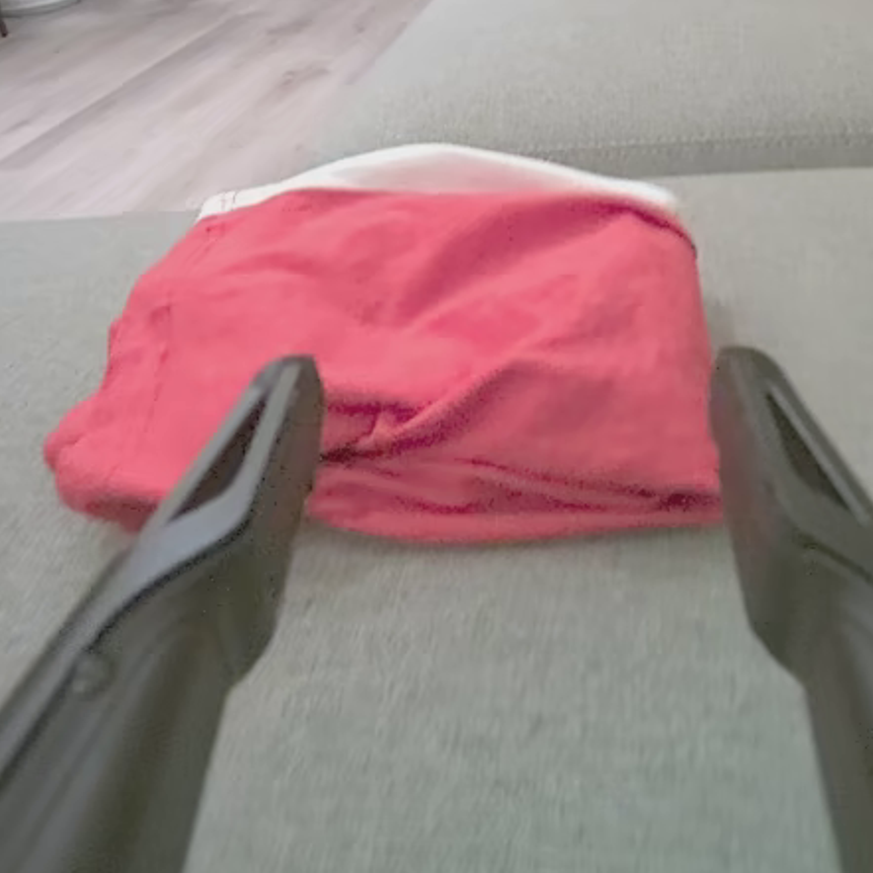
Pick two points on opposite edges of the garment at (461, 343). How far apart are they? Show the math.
Real size ≈ 17.4 cm
Endpoints: (106, 363), (706, 330)
Size in pixels = √((706 - 106)² + (363 - 330)²) = 601 px
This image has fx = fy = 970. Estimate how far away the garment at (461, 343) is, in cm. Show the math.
Depth = focal length · real size / size in pixels = 970 · 17.4 / 601 = 28.1 cm
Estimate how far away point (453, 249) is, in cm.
29.4
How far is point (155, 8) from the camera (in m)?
3.003
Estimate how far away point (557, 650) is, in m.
0.214
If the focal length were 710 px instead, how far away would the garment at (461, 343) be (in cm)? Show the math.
Depth = focal length · real size / size in pixels = 710 · 17.4 / 601 = 20.6 cm
